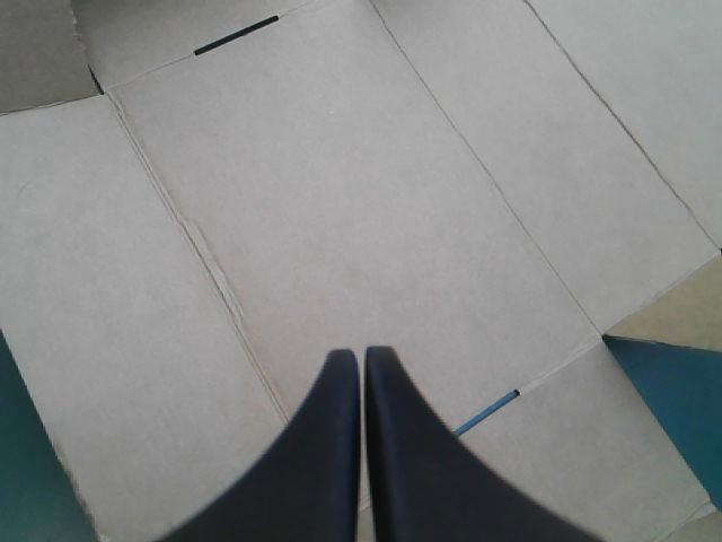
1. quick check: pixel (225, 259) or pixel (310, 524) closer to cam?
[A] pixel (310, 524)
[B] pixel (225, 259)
[A] pixel (310, 524)
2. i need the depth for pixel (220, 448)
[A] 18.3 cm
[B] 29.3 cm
[B] 29.3 cm
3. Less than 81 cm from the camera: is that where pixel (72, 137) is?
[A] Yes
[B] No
[A] Yes
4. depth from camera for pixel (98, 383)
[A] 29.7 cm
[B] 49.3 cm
[A] 29.7 cm
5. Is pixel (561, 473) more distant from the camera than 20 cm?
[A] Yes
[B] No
[A] Yes
